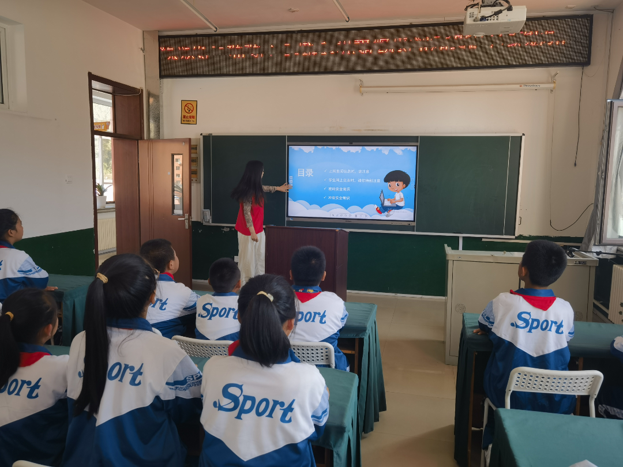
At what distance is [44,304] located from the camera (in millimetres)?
1474

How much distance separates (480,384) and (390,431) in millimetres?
586

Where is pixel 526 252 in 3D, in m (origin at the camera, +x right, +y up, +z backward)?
(1.00, -0.09, -2.09)

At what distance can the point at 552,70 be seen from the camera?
456 cm

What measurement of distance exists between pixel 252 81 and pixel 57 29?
204 centimetres

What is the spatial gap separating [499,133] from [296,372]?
426 cm

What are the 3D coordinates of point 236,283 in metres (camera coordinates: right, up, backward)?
(-0.38, -0.25, -2.26)

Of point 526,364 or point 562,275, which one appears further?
point 562,275

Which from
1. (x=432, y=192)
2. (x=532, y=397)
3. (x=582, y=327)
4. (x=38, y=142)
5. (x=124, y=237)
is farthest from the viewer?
(x=124, y=237)

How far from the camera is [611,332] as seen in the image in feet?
7.23

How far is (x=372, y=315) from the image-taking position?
2.52 m

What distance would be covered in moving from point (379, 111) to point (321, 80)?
2.54ft

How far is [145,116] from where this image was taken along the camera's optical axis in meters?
5.59

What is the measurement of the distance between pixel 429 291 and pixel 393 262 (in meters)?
0.52

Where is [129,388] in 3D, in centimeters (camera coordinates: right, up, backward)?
(-51, -43, -126)

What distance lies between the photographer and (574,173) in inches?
183

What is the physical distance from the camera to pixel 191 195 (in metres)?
5.62

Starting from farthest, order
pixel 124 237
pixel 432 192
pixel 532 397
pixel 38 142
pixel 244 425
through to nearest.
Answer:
pixel 124 237
pixel 432 192
pixel 38 142
pixel 532 397
pixel 244 425

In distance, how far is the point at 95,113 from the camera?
7.63 m

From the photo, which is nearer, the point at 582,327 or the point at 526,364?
the point at 526,364

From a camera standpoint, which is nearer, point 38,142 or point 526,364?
point 526,364

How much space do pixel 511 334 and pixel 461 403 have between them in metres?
0.51

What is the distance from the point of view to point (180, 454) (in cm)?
134
